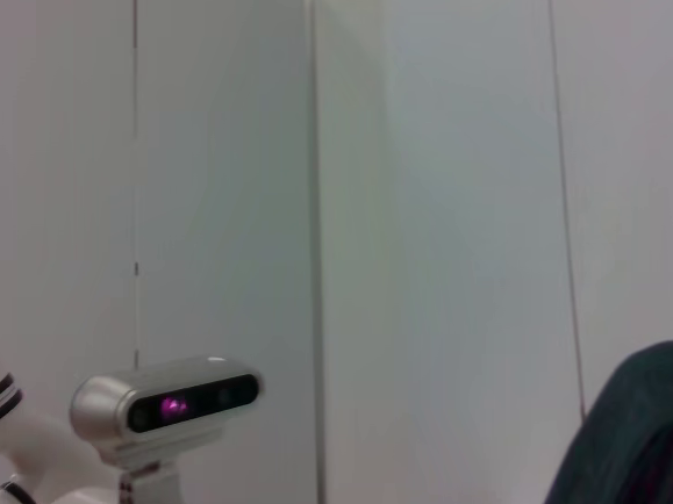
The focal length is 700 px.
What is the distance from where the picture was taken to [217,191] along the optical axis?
4.312 feet

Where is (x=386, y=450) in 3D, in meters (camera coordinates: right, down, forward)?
(0.076, 0.301, 1.074)

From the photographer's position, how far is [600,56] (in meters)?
0.628

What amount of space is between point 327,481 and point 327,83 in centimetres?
73.6

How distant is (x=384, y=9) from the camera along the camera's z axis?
1043 mm

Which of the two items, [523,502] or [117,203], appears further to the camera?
[117,203]

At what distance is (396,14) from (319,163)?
391mm

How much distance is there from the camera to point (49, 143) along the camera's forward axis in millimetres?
1239

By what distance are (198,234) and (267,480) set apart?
1.530ft

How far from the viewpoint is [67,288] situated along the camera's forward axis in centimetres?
122.0

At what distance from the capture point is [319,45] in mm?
1312

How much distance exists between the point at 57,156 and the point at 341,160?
49.5 centimetres

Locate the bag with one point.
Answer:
(649, 439)

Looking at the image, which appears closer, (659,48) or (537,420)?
(659,48)

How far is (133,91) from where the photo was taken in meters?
1.293

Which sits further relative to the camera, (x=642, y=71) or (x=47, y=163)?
(x=47, y=163)

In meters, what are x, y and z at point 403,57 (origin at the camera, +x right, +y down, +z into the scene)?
(0.094, -0.273, 0.985)

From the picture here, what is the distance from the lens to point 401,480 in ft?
3.376
